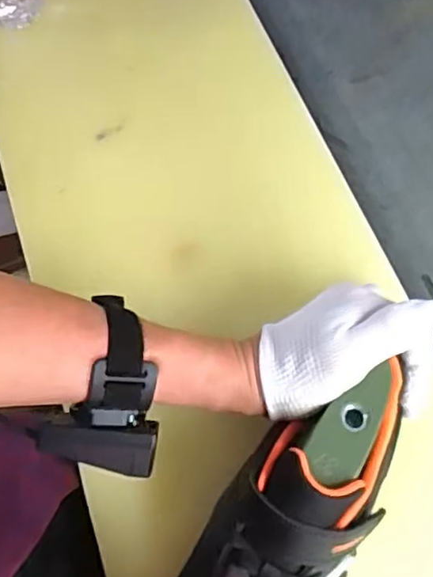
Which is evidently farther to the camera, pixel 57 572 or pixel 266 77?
pixel 266 77

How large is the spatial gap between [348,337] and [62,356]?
15.7 centimetres

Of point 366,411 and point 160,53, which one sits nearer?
point 366,411

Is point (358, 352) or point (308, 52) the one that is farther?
point (308, 52)

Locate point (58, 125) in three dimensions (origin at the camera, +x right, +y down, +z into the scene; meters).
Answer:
(-0.149, -0.157, 0.551)

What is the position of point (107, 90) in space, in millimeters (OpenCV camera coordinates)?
(-105, -193, 553)

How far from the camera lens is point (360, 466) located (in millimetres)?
326

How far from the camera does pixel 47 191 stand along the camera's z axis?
0.546m

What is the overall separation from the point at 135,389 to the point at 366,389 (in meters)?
0.131

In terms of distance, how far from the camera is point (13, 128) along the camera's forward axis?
0.548m

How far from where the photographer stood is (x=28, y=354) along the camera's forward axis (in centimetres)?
31.7

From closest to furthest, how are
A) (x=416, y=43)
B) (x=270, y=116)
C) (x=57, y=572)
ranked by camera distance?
(x=57, y=572) → (x=270, y=116) → (x=416, y=43)

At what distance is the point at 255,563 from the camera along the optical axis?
335 millimetres

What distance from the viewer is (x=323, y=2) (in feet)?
1.949

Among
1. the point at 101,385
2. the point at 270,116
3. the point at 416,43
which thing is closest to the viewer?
the point at 101,385

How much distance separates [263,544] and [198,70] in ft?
1.323

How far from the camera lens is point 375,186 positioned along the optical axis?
534 millimetres

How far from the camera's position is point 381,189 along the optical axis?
1.747 ft

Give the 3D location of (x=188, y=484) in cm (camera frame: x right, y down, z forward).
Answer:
(-1.8, 13.5, 43.4)

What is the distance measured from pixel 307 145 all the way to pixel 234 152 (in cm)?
6.9

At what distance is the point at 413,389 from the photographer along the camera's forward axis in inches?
14.37

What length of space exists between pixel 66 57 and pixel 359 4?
0.316 meters

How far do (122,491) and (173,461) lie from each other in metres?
0.039
